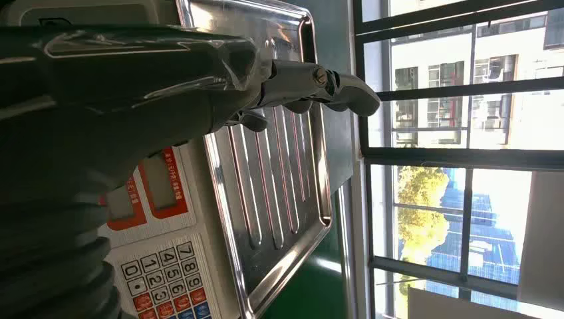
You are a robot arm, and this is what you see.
In this picture, how far from the camera is pixel 114,220? No need to be exact. Write numbers in words.
Twenty-three centimetres.
In this picture, how far from the camera is pixel 130,187? No need to be exact. Write numbers in words.
Twenty-four centimetres.
Distance, pixel 130,187 to pixel 114,220? No need to be exact. Write numbers in words.
Three centimetres.
